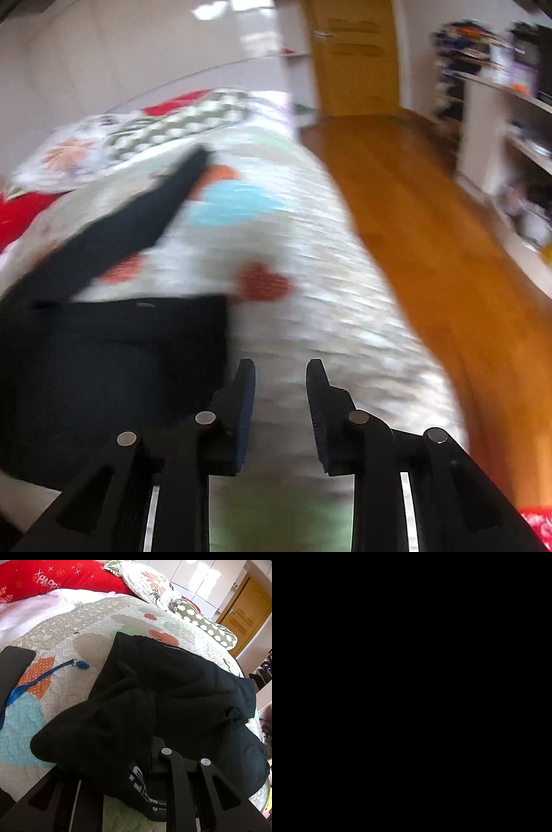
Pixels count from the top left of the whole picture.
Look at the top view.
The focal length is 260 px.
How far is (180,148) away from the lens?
507 mm

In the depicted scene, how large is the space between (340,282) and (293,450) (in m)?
0.13

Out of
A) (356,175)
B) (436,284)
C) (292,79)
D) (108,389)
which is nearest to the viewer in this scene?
(108,389)

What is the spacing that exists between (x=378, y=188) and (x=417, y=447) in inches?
54.41

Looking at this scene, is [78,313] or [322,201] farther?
[322,201]

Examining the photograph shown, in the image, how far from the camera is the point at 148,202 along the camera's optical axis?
312 millimetres

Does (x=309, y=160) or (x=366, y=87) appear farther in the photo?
(x=366, y=87)

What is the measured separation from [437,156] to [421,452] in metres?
1.99

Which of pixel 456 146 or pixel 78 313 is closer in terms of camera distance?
pixel 78 313

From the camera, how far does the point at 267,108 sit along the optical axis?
0.77m

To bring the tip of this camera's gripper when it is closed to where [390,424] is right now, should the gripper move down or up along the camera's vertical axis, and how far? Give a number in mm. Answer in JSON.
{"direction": "down", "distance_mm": 31}

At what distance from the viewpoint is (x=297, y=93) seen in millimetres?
2102

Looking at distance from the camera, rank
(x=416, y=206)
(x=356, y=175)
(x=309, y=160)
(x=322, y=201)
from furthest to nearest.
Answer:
(x=356, y=175), (x=416, y=206), (x=309, y=160), (x=322, y=201)

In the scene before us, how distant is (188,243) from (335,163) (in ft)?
4.98

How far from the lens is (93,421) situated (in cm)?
13.1

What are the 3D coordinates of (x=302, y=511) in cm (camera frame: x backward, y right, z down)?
(-8.8, 1.3, 11.2)

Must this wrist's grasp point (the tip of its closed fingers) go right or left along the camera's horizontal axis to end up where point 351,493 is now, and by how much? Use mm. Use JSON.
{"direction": "right", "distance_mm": 36}

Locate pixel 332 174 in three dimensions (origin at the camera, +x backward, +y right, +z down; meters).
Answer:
(-1.415, 0.322, -0.595)

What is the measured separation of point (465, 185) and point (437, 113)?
76.1 cm

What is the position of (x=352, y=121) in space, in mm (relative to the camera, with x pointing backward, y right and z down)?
(-2141, 732, -1505)

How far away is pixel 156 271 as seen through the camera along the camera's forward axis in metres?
0.22

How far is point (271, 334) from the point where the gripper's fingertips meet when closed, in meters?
0.04

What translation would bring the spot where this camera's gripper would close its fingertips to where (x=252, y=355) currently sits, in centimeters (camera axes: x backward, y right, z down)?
(-3.1, -1.5, 0.0)

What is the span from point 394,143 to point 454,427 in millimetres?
2056

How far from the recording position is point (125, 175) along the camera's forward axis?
0.49 meters

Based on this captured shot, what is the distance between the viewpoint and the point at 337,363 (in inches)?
5.99

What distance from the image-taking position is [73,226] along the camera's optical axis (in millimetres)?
389
